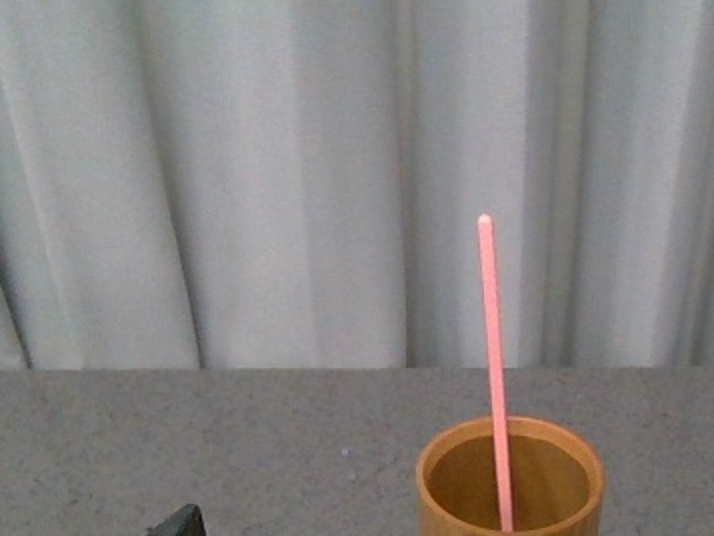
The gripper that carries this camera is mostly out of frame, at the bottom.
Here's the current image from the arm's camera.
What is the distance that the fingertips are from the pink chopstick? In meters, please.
0.285 m
